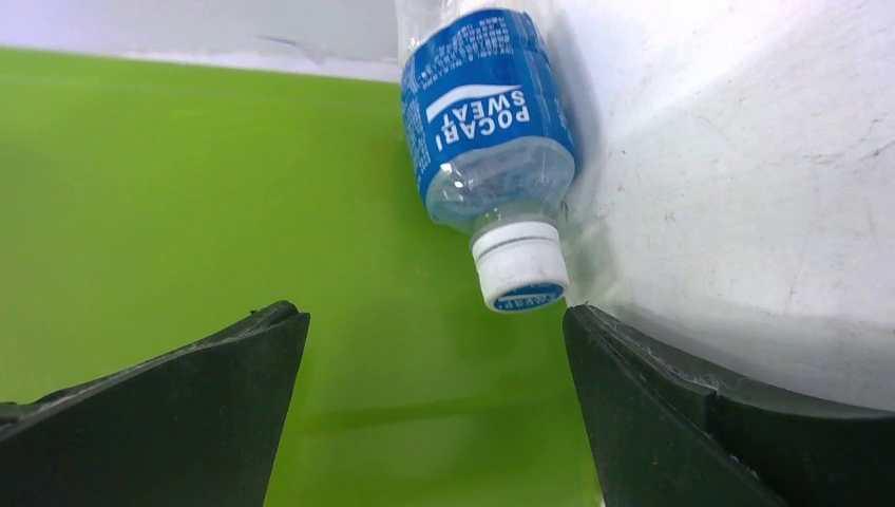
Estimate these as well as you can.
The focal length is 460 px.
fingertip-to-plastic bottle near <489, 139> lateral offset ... 19 millimetres right
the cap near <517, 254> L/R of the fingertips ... right
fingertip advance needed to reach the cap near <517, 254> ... 18 millimetres
